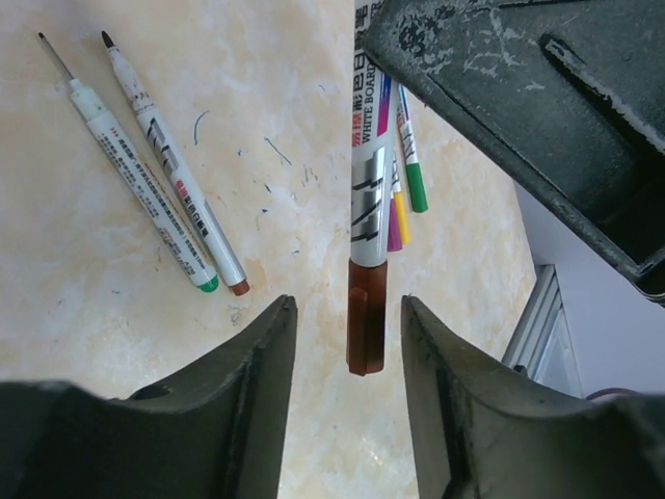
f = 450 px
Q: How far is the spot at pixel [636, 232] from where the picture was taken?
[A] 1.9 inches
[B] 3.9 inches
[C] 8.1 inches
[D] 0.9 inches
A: B
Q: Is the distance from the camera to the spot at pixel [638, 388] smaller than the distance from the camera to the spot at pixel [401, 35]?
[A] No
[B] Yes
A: A
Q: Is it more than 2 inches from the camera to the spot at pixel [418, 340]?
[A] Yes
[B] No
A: A
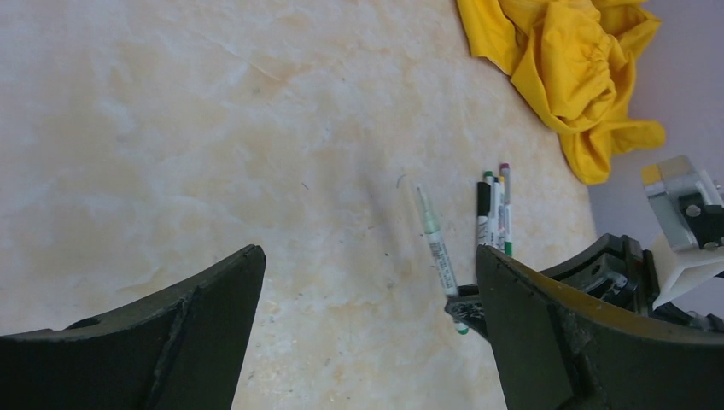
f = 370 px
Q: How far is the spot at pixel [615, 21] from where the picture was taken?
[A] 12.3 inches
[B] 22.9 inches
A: B
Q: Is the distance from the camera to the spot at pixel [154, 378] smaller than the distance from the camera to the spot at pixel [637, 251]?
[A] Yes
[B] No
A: A
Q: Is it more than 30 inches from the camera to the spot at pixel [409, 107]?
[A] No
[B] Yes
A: A
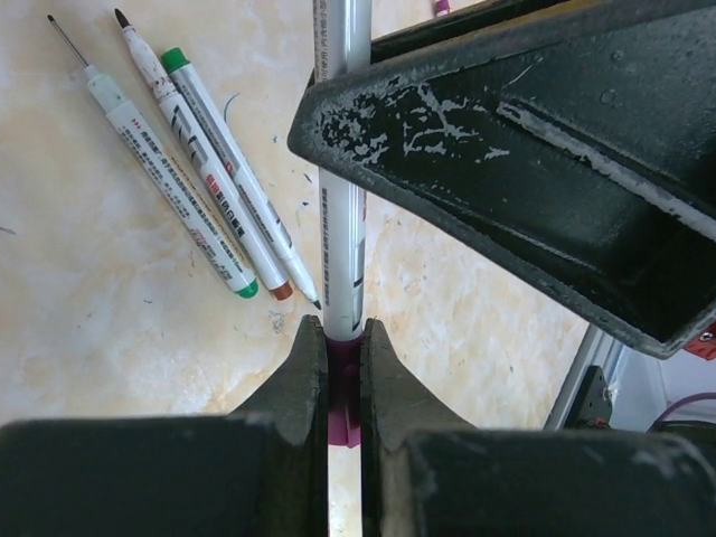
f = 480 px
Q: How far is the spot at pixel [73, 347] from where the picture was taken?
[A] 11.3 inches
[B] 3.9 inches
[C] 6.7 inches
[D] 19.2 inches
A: C
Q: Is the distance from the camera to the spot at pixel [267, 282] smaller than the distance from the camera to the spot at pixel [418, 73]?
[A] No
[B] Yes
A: A
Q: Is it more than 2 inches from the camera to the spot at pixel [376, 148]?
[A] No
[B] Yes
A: B
